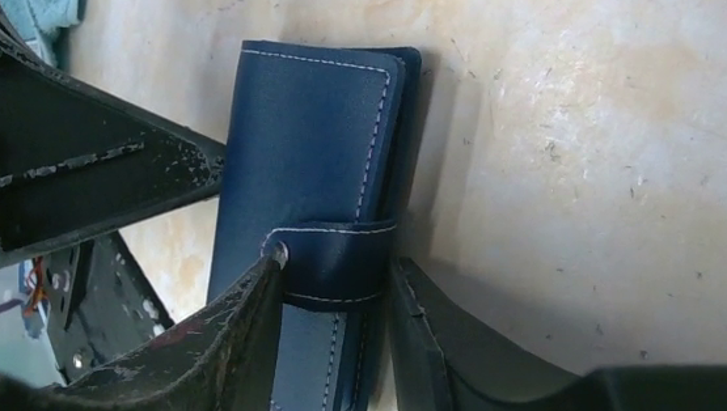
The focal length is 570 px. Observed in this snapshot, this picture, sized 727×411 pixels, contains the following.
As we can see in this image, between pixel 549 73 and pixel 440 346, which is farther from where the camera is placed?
pixel 549 73

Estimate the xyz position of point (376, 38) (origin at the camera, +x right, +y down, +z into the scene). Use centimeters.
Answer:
(0.4, -4.8, 16.1)

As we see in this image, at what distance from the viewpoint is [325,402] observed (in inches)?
5.77

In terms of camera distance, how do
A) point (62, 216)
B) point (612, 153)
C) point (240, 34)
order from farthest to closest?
point (240, 34), point (62, 216), point (612, 153)

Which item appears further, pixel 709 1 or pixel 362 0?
pixel 362 0

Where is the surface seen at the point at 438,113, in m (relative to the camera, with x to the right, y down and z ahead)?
(0.019, -0.024, 0.145)

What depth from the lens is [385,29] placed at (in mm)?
158

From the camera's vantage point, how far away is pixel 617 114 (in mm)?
111

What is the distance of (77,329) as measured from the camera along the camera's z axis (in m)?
0.345

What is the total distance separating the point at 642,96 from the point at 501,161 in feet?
0.110

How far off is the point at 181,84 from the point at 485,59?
0.166 metres

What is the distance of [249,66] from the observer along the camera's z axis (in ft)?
0.563

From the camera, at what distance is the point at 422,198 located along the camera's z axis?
0.149 m

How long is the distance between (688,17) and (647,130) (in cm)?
2.1

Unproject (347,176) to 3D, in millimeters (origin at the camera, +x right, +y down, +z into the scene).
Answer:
(-4, -7, 139)

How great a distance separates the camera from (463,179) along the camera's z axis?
0.456ft

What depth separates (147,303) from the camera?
28.0 centimetres

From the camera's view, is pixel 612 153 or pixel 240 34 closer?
pixel 612 153

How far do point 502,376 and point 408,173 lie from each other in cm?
8.5

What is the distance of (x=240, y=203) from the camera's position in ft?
0.576

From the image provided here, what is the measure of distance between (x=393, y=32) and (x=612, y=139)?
69 millimetres

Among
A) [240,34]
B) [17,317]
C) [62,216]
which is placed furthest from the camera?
[17,317]

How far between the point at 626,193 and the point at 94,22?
34.1cm
